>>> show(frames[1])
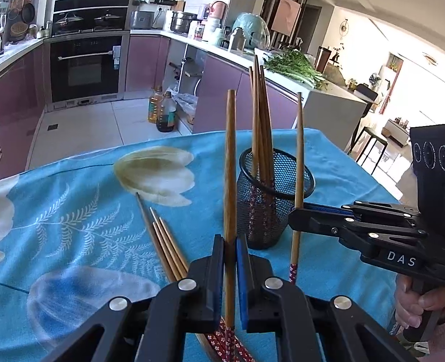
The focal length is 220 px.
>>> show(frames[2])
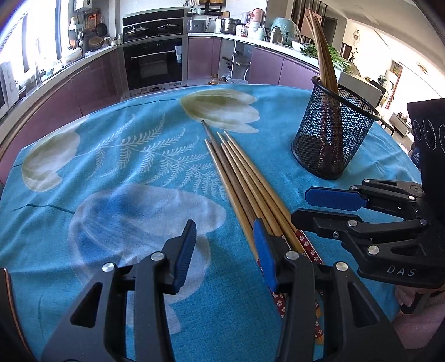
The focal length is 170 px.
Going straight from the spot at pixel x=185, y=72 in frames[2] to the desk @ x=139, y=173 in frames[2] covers 234.2 centimetres.
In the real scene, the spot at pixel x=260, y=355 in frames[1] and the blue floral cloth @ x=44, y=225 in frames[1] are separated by 28.3 centimetres, point to point.
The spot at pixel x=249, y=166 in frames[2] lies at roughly 17.6 centimetres from the camera.
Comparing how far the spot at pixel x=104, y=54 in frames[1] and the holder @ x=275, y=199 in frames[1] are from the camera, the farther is the spot at pixel x=104, y=54 in frames[1].
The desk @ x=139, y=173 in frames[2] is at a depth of 15.7 centimetres.
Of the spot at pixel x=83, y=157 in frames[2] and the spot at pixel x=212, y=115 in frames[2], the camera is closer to the spot at pixel x=83, y=157 in frames[2].
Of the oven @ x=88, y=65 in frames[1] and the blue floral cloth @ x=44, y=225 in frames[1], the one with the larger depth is the oven.
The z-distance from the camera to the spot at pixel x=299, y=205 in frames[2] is 15.3 centimetres.
